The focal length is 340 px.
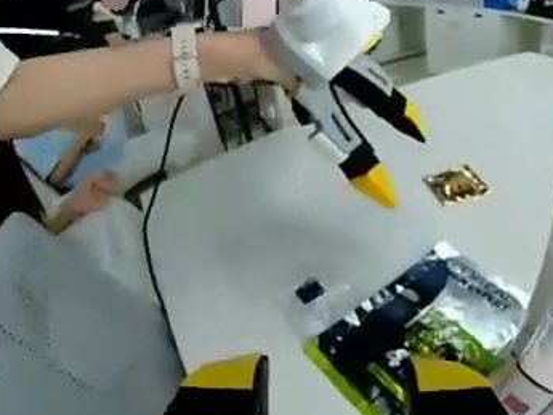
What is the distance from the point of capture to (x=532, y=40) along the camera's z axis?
1.837 meters

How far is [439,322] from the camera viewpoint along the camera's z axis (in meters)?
0.221

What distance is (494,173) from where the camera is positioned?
351 millimetres

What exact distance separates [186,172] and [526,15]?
8.150 feet

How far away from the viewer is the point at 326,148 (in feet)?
0.882

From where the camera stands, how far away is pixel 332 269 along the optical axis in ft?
0.994

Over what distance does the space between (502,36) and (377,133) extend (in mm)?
2301

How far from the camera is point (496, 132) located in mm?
429

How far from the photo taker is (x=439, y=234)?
0.299 metres

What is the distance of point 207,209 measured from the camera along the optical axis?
0.443 meters

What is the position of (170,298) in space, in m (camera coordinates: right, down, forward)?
(-0.110, 0.091, 0.325)

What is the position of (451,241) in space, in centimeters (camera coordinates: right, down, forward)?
(16.3, 3.2, 28.8)

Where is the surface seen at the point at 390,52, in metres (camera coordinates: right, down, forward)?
(1.148, -1.664, 3.180)

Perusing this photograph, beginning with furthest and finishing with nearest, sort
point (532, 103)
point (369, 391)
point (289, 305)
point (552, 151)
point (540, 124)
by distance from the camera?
point (532, 103) → point (540, 124) → point (552, 151) → point (289, 305) → point (369, 391)

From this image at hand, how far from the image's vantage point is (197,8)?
1213 millimetres

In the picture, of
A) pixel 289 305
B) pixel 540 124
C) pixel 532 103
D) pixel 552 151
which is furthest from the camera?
pixel 532 103

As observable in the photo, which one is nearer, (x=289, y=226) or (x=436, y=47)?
(x=289, y=226)

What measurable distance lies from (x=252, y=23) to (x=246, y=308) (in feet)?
2.414

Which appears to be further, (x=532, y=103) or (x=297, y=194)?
(x=532, y=103)

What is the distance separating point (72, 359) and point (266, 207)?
276mm

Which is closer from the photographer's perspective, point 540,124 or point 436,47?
point 540,124

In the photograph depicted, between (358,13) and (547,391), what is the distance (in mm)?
249

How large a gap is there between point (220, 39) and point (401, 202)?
251 mm
